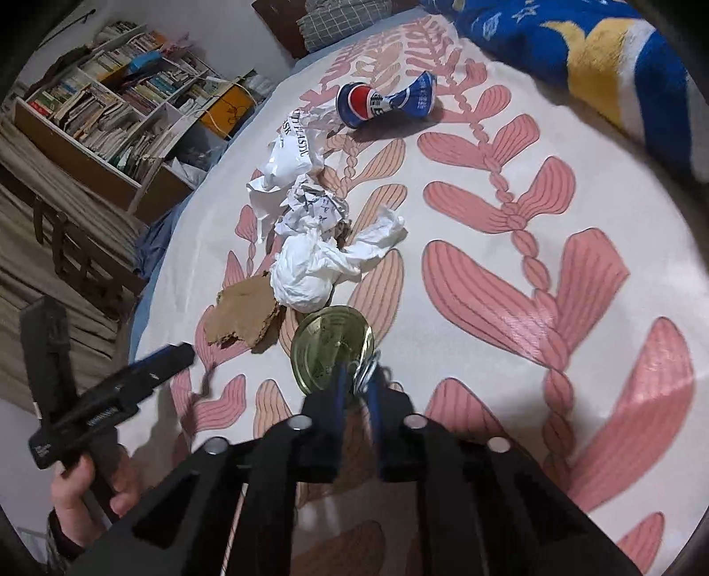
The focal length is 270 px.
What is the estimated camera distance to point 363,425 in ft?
0.38

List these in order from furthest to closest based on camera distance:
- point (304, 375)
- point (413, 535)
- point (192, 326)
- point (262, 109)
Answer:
point (262, 109)
point (192, 326)
point (304, 375)
point (413, 535)

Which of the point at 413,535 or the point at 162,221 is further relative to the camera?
the point at 162,221

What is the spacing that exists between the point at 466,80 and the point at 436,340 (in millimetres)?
292

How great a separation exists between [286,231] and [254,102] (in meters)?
1.71

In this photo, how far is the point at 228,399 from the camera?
0.17 meters

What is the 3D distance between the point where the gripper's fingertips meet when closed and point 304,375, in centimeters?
2.7

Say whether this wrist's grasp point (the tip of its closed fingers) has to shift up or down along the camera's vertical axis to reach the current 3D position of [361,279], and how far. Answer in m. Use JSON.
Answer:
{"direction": "up", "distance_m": 0.050}

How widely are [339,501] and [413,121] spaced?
0.29 m

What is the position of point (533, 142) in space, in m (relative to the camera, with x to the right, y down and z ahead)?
(0.125, -0.114, 0.136)

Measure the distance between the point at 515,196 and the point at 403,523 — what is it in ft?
0.57

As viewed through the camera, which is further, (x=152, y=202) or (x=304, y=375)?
(x=152, y=202)

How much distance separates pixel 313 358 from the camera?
13.7 centimetres

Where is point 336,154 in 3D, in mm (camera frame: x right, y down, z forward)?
(-17, -148, 243)

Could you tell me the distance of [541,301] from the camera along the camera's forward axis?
0.292 feet

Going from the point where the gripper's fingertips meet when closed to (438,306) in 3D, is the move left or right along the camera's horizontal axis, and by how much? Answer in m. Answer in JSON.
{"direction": "right", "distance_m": 0.035}

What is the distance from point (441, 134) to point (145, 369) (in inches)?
10.96

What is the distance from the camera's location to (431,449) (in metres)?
0.07

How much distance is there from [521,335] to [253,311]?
0.557 ft

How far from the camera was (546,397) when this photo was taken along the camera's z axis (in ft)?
0.23

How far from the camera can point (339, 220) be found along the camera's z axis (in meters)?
0.18

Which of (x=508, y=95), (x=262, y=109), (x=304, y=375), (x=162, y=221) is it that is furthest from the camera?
(x=162, y=221)

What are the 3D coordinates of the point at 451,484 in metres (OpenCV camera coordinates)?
(0.023, 0.043, 0.052)

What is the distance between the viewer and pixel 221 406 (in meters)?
0.17

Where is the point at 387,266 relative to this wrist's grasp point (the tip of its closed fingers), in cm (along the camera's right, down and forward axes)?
(1.5, -5.6, 1.0)

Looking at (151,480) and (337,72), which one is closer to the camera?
(151,480)

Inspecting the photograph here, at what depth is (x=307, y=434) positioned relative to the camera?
7.4cm
